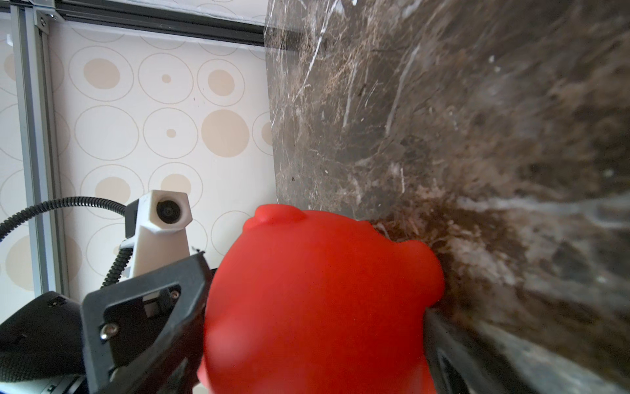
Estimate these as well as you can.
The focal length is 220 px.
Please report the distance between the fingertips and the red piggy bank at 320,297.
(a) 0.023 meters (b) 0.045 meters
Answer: a
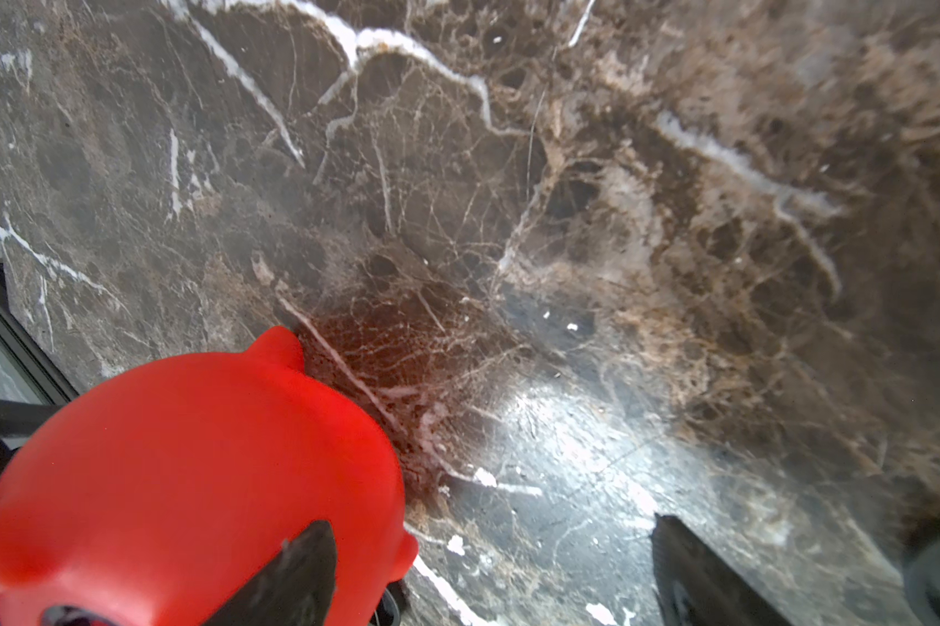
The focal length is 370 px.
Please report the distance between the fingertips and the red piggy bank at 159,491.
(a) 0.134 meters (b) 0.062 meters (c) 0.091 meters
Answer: c
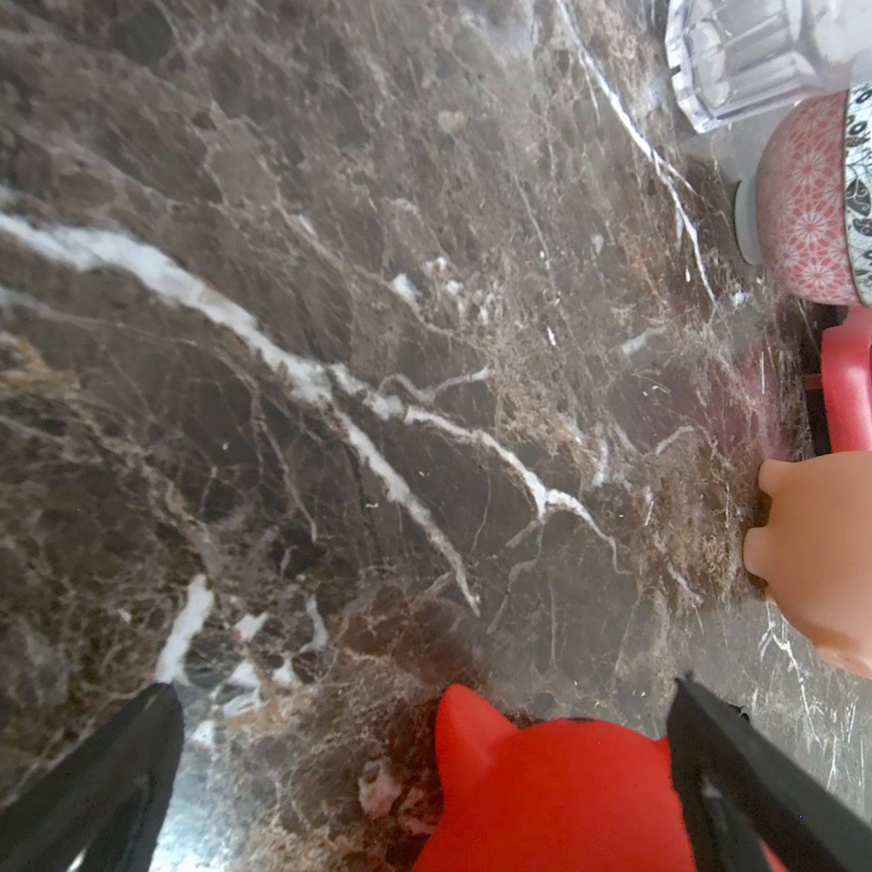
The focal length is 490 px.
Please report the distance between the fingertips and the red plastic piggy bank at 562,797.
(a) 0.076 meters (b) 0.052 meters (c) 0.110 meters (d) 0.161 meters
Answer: b
